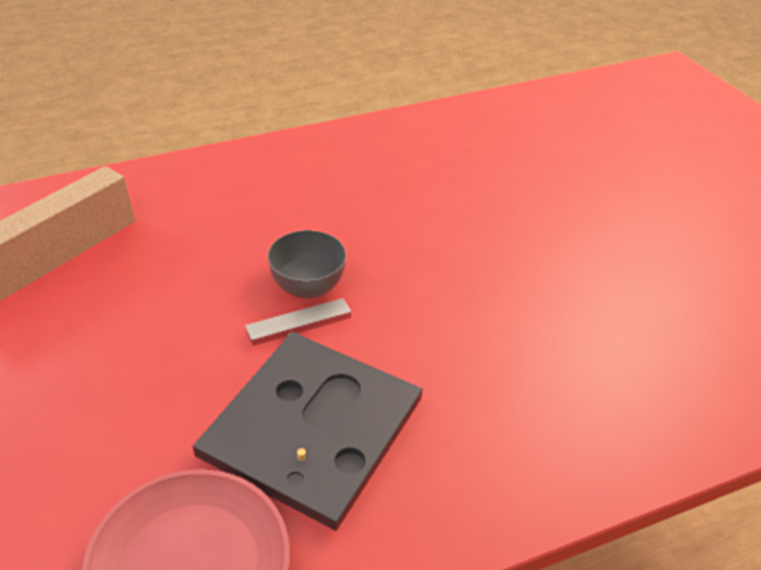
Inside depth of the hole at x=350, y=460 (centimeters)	0.9 centimetres
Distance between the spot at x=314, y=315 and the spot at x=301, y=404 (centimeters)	12.5 centimetres
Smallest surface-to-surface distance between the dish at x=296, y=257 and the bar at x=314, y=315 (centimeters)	1.4 centimetres
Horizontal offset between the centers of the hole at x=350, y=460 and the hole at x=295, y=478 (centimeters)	5.1 centimetres
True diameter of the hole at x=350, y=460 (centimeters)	2.8 centimetres
